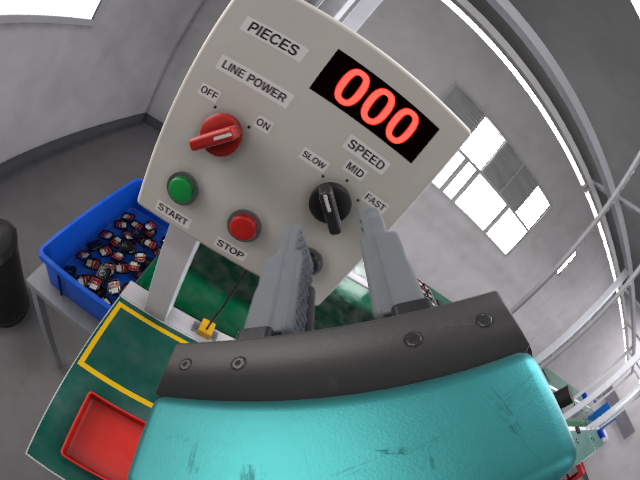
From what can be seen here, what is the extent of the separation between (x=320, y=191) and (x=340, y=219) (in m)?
0.03

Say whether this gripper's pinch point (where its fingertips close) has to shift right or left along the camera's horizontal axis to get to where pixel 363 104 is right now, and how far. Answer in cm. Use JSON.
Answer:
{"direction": "right", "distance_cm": 2.1}

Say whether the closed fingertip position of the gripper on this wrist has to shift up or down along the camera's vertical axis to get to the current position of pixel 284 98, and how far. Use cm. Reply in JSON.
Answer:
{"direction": "up", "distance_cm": 9.4}

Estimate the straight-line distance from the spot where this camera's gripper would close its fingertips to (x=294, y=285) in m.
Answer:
0.06

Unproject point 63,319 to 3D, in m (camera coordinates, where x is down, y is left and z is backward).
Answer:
(0.330, 1.064, -0.759)

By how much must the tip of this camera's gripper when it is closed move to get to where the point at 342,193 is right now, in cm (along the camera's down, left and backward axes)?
(-3.2, -0.8, -4.2)

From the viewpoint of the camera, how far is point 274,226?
0.22 meters

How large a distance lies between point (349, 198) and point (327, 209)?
0.079 feet

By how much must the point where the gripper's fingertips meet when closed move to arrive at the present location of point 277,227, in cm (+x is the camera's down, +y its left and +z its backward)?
(-0.9, 4.2, -6.5)

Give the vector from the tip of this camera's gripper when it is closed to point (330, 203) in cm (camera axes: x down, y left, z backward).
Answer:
(-2.3, 0.1, -2.9)

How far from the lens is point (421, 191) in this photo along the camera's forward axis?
20.0cm

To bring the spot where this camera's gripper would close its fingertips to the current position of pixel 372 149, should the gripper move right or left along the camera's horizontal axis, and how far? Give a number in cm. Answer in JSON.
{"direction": "right", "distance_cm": 2.9}

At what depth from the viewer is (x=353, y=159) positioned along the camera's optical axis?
0.19m

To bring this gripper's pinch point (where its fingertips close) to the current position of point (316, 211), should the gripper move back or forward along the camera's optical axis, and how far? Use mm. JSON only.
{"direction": "forward", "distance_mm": 49}

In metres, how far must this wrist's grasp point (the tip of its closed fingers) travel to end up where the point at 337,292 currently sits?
0.66

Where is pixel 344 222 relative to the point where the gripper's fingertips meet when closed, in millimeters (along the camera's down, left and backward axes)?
(-13, -11, -62)

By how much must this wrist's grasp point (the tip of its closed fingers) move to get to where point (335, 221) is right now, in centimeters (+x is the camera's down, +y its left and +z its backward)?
(-1.2, -0.2, -3.5)

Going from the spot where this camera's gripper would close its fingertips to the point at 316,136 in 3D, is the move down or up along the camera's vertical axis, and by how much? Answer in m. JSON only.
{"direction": "up", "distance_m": 0.070}

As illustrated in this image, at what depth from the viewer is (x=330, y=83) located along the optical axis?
0.16 m

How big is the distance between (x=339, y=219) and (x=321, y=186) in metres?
0.03
